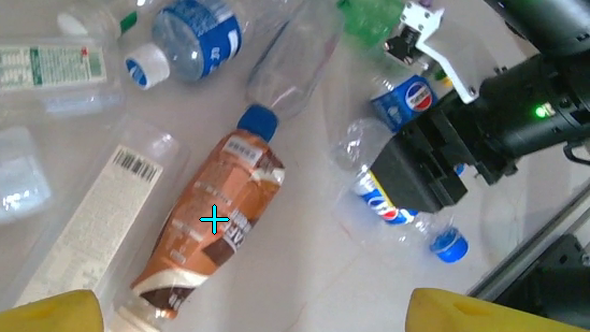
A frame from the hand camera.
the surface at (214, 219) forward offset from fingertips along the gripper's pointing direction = 16.7 cm.
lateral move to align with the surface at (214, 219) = Left 2.4 cm.
